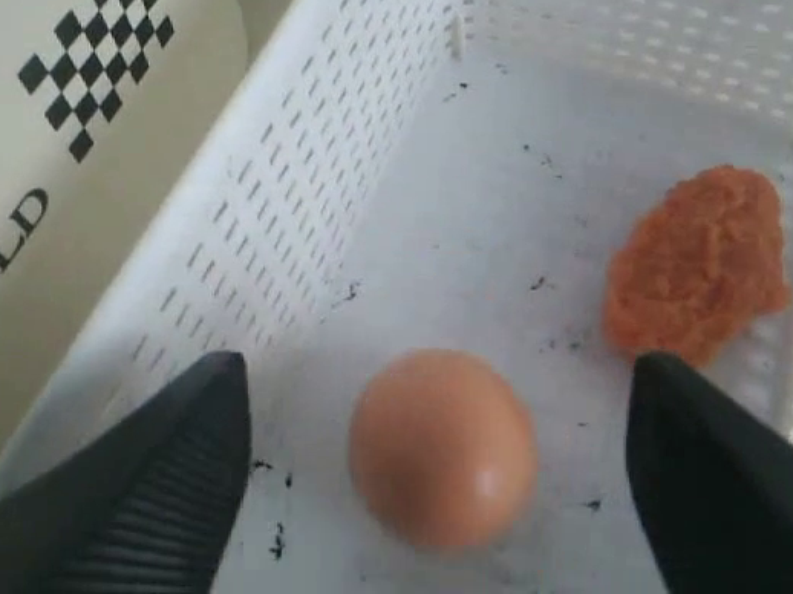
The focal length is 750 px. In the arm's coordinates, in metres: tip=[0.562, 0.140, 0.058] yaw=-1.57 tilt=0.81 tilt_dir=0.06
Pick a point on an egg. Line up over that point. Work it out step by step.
Egg: pixel (443, 449)
Spot straight below the gripper: (450, 442)
Error right in the picture ≈ -0.002 m
Error up in the picture ≈ -0.001 m
Picture right, in the arm's axes = (cos(yaw), sin(yaw)) = (cos(-1.57), sin(-1.57)) = (0.001, -1.000)
Picture up, in the arm's axes = (-sin(yaw), cos(yaw)) = (1.000, 0.001)
Move = error right × picture right + error up × picture up = -0.002 × (0.001, -1.000) + (-0.001) × (1.000, 0.001) = (-0.001, 0.002) m
Target = tip + move = (0.562, 0.140) + (-0.001, 0.002) = (0.561, 0.142) m
Distance to move = √((-0.001)² + 0.002²) = 0.002 m
Lined up before moving (within 0.02 m)? 0.002 < 0.02, so yes
